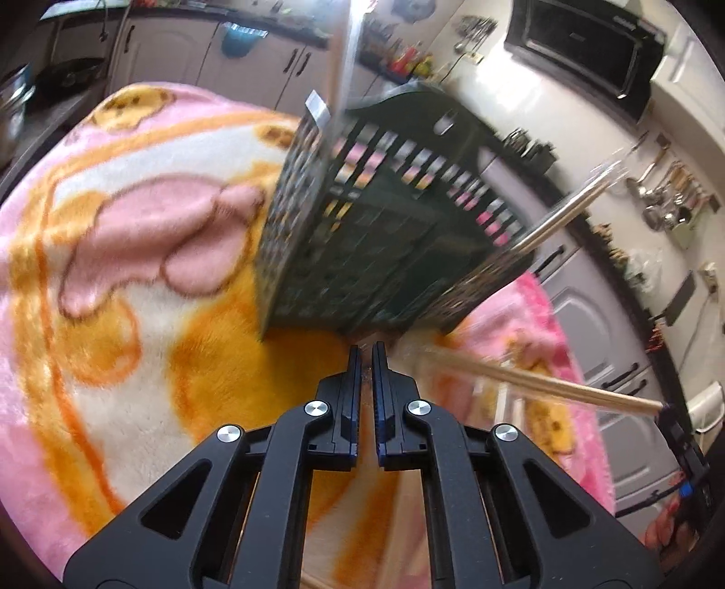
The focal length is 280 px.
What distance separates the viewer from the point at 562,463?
0.206 metres

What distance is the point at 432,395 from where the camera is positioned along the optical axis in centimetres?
19.4

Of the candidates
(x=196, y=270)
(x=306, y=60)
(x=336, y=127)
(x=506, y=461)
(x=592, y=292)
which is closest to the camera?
(x=506, y=461)

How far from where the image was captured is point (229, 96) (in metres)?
0.923

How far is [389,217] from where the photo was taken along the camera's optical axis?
0.377 feet

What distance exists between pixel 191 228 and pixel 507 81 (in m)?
1.756

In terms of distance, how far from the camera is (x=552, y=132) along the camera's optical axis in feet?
3.222

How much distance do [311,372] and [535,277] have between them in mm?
752

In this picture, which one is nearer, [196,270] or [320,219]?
[320,219]

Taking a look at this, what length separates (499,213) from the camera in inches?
8.24

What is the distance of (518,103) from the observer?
1.087m

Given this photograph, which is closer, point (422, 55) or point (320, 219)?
point (320, 219)

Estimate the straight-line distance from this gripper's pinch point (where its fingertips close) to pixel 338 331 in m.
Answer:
0.062

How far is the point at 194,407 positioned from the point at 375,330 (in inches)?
5.28

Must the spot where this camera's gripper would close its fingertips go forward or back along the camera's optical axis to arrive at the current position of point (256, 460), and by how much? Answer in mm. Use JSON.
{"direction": "back", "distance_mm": 68}

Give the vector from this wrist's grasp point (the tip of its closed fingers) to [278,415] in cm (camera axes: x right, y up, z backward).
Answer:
(-4.5, -3.3, -0.4)

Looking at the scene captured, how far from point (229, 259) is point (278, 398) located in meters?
0.103

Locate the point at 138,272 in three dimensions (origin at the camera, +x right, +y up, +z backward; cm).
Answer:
(-14.1, 1.0, -13.5)

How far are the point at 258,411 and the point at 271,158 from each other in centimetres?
27.9

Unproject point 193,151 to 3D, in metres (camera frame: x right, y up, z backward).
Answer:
(-0.181, 0.148, -0.235)

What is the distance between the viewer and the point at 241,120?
1.087 ft

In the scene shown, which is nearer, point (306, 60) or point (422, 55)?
point (306, 60)

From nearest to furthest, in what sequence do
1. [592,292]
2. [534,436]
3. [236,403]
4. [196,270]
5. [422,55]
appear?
1. [236,403]
2. [196,270]
3. [534,436]
4. [592,292]
5. [422,55]

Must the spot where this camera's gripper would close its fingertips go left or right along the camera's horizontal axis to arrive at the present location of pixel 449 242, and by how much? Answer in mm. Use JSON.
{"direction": "right", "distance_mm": 47}

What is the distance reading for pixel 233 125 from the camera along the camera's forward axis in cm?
31.1

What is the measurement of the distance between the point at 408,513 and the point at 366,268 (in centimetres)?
14.5

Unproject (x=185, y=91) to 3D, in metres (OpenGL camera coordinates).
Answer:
(-0.287, 0.321, -0.300)
